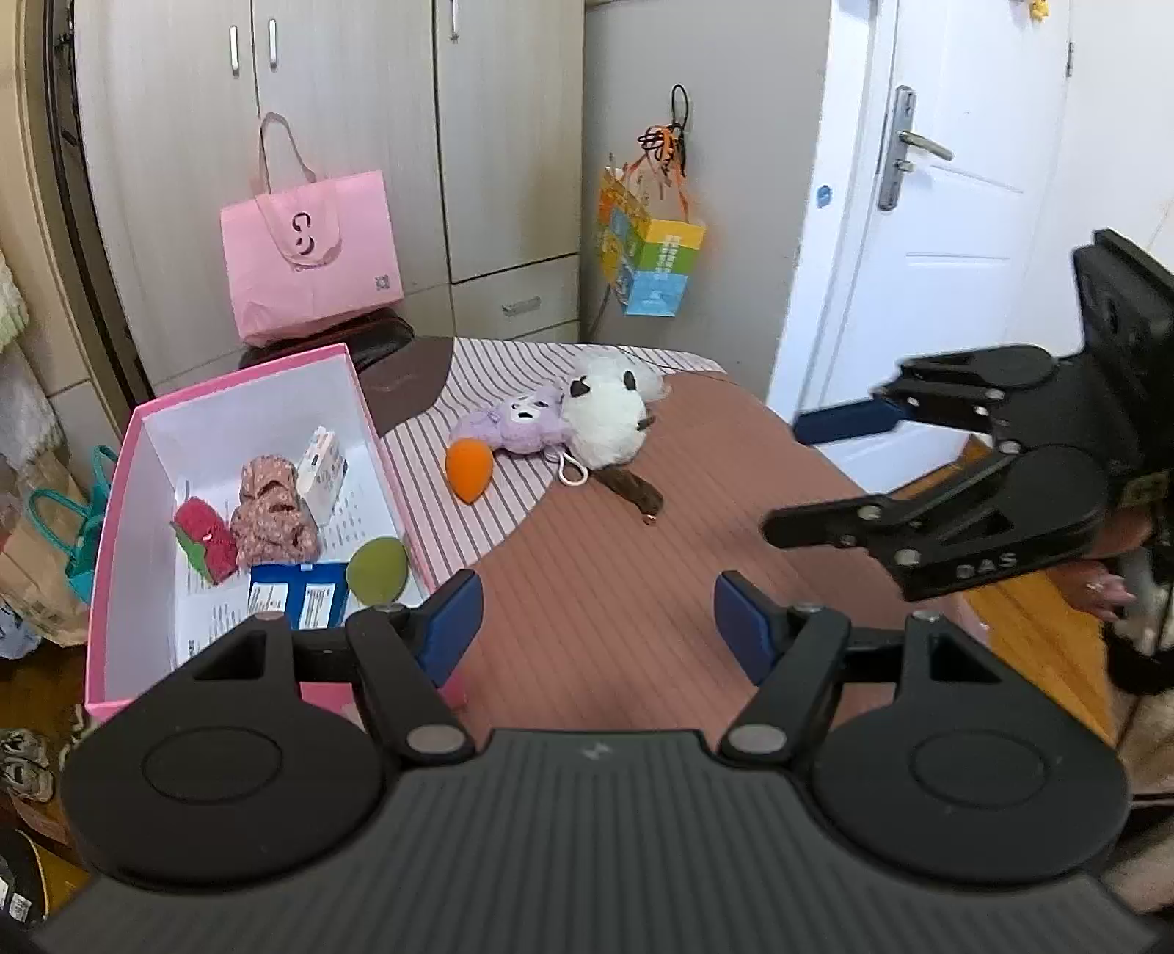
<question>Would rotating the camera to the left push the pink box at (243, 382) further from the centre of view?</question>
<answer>no</answer>
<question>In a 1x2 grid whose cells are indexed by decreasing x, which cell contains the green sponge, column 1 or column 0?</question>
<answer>column 1</answer>
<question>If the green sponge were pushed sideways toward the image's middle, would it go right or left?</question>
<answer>right</answer>
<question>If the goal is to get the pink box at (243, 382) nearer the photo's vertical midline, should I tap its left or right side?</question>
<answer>left</answer>
